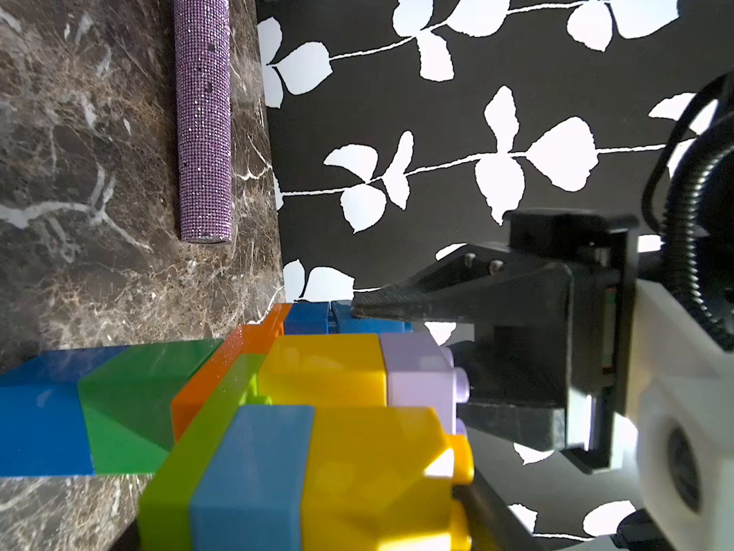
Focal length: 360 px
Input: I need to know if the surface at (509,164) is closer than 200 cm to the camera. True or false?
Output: True
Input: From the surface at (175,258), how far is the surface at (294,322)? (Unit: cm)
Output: 13.8
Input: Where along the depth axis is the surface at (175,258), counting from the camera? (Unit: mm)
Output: 238
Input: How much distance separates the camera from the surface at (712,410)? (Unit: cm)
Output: 9.2
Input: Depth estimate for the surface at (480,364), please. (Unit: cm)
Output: 18.8
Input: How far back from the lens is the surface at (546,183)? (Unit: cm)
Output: 63.9
